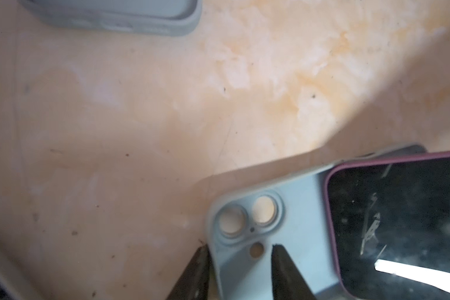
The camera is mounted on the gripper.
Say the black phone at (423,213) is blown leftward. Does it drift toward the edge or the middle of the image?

The middle

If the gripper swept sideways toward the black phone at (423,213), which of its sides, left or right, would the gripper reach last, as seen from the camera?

Right

